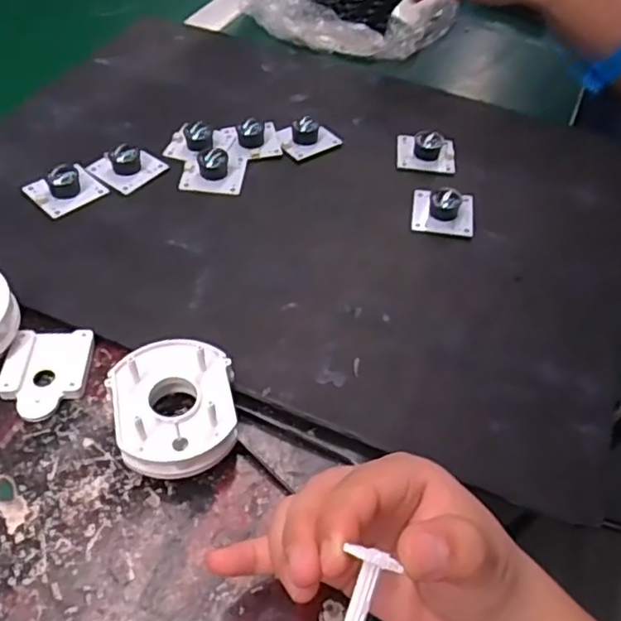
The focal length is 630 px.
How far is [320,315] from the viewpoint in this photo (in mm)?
383

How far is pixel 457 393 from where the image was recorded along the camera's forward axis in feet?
1.174

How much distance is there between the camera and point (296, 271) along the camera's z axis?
0.408 m

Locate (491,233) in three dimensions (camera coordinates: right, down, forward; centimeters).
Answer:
(12.7, -5.4, 44.2)

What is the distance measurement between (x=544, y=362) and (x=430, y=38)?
16.01 inches

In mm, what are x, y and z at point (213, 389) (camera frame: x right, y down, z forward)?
(-50, 40, 321)

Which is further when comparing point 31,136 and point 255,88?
point 255,88

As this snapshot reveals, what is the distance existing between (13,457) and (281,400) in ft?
0.455

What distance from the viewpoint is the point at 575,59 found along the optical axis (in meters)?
0.572

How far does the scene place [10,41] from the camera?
2.349 ft

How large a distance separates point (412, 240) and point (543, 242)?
0.092 m

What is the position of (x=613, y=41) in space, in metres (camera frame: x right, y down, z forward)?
(0.260, -0.231, 0.541)

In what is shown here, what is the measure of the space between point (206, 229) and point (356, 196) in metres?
0.114

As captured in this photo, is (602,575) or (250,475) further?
(602,575)

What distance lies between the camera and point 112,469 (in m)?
0.318

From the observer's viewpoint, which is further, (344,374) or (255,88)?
(255,88)

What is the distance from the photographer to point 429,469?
0.251 metres

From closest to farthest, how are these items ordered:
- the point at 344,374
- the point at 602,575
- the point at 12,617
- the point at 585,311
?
the point at 12,617 < the point at 344,374 < the point at 585,311 < the point at 602,575

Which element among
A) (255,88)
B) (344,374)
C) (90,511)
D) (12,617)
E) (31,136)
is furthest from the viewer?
(255,88)

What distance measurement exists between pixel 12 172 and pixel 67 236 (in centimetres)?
8.3

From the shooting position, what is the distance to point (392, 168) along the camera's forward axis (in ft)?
1.607

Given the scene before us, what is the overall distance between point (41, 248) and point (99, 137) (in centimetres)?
12.3

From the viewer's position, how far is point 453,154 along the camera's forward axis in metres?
0.495
